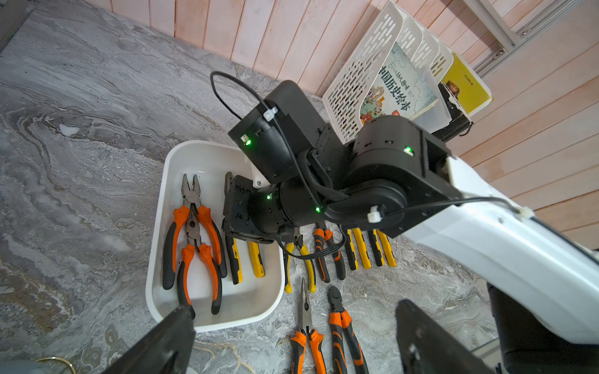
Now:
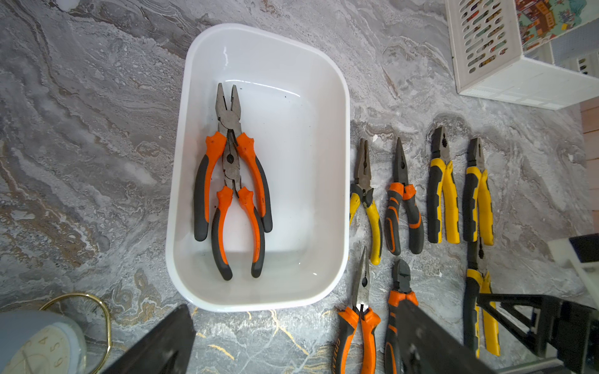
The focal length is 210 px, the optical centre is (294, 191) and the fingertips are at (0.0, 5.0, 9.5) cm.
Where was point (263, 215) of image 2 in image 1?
[219, 263]
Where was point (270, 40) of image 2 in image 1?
[221, 147]
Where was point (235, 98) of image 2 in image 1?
[196, 183]
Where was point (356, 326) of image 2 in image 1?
[305, 345]
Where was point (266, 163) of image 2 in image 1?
[220, 225]
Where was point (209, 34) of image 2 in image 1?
[180, 146]
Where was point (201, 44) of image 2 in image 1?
[174, 153]
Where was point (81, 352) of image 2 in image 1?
out of view
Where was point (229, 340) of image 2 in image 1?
out of view
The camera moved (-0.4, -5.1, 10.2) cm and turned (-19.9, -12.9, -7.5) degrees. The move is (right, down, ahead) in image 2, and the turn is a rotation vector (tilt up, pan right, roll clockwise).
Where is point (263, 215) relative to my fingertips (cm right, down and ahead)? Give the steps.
Same point in image 1: (219, 263)
Lens distortion: small, but non-square pixels can throw off triangulation
Depth ≈ 24.0 cm
Right of the camera ≈ -3.6 cm
Down from the camera ≈ 2.6 cm
From the fingertips = (right, down, depth) - fingertips = (-3.6, 2.6, 24.0) - (0.0, 5.0, 9.5) = (-3.6, -2.4, 14.5) cm
Between the fingers? no
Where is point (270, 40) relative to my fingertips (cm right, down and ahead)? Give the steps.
Same point in image 1: (221, 147)
Lens distortion: small, but non-square pixels can throw off triangulation
Depth ≈ 21.5 cm
Right of the camera ≈ -2.4 cm
Down from the camera ≈ -14.5 cm
From the fingertips = (right, down, depth) - fingertips = (-2.4, -14.5, 21.5) - (0.0, 5.0, 9.5) = (-2.4, -19.5, 12.0) cm
Between the fingers? no
